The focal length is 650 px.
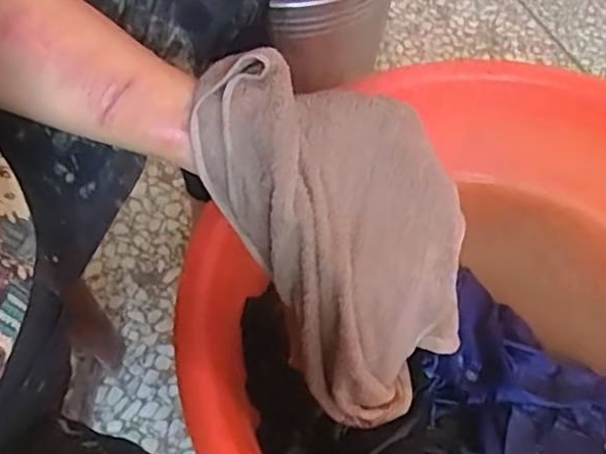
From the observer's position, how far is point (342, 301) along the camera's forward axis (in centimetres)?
49.3

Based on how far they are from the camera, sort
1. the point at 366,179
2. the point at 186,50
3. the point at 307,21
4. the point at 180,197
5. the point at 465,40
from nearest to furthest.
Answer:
1. the point at 366,179
2. the point at 186,50
3. the point at 307,21
4. the point at 180,197
5. the point at 465,40

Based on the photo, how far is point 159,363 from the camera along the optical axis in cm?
80.4

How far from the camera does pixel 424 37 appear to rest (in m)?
1.161

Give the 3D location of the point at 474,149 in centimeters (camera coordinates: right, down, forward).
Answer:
(23.6, -10.7, 89.0)

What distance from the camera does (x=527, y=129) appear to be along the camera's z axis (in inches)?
32.95

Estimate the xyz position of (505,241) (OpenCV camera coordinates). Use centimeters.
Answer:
(27.9, 2.0, 88.7)

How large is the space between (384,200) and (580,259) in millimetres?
464

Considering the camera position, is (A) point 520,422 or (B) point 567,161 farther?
(B) point 567,161

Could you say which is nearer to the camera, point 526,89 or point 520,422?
point 520,422

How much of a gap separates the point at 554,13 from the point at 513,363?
80.6 centimetres

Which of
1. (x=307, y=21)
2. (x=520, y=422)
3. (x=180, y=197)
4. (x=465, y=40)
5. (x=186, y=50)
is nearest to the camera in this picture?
(x=186, y=50)

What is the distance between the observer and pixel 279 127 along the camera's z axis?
0.463 meters

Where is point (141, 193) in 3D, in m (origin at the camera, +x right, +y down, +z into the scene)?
(-0.230, -0.047, 0.943)

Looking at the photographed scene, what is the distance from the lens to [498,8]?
1208 mm

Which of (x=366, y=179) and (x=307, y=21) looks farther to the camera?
(x=307, y=21)

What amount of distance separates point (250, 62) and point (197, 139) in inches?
2.59

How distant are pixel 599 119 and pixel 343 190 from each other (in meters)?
0.449

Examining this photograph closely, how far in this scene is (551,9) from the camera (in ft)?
3.991

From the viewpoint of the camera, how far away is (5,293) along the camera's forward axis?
0.351 meters

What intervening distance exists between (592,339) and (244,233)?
1.749ft

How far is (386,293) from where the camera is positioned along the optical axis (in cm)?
50.5

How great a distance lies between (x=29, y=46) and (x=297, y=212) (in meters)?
0.201
